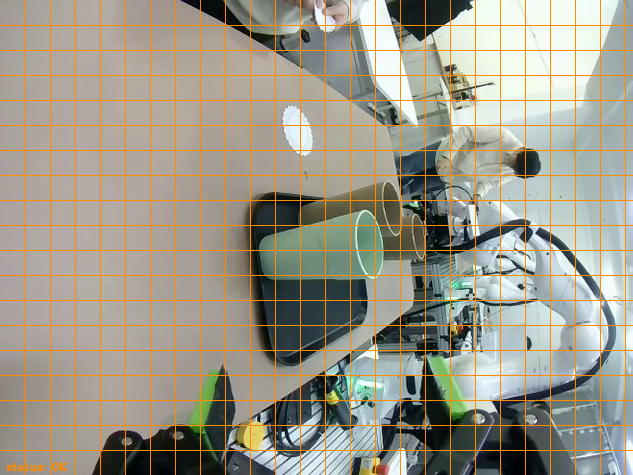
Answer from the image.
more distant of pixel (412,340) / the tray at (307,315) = pixel (412,340)
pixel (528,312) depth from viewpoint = 464cm
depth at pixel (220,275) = 44cm
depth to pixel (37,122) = 25cm
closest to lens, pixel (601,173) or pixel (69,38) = pixel (69,38)
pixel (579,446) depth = 270cm
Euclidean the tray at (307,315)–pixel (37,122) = 48cm
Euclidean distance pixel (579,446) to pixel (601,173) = 305cm
